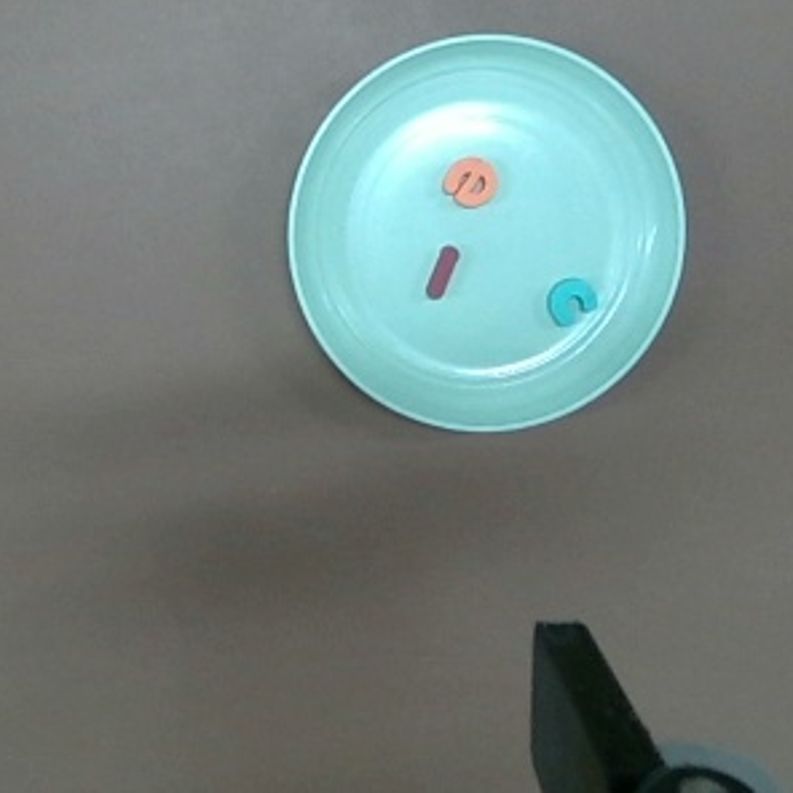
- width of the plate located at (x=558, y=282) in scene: 19.6 centimetres.
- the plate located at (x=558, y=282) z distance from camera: 53.5 centimetres.
